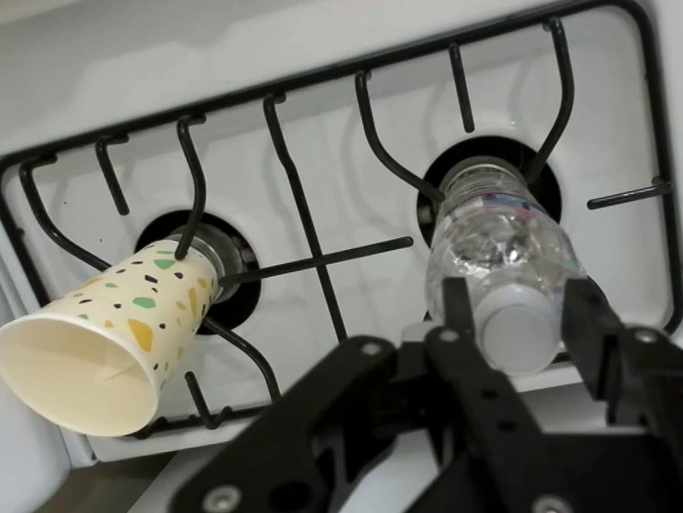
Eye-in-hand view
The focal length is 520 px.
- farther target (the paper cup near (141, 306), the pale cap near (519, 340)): paper cup
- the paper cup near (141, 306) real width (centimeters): 8
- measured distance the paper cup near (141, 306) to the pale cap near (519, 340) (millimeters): 228
